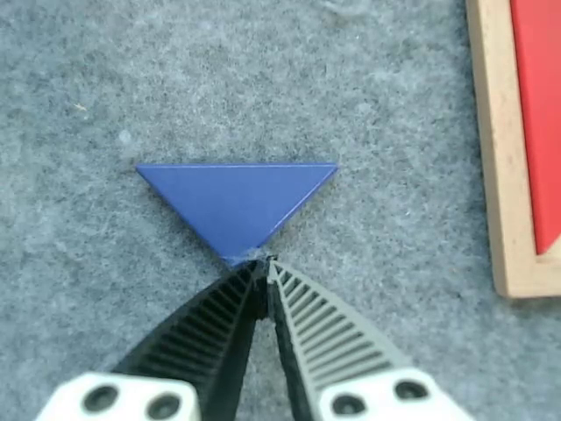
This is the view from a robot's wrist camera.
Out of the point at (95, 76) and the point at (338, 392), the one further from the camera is the point at (95, 76).
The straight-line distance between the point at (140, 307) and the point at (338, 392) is 0.079 m.
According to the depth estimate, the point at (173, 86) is 0.130 m from the camera.
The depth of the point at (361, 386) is 0.073 m.
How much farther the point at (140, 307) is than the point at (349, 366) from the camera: 0.047 m.
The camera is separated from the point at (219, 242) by 0.122 m.
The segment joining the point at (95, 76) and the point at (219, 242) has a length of 0.069 m.
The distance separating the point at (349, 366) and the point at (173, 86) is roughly 0.100 m.
